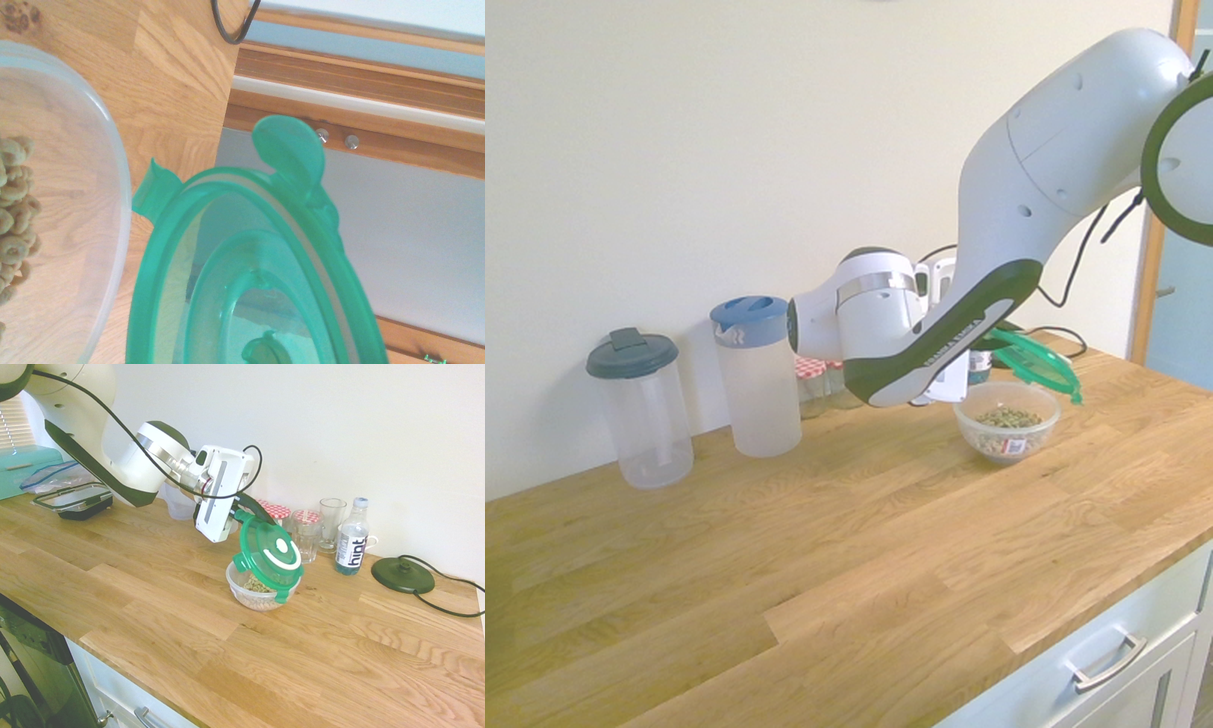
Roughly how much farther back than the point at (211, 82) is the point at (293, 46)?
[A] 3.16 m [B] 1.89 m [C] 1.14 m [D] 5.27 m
[C]
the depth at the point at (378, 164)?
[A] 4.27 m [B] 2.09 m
[B]
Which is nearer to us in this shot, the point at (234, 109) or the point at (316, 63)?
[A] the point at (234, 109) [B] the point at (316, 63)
[B]
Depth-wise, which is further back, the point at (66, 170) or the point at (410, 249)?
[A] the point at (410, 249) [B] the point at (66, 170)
[A]
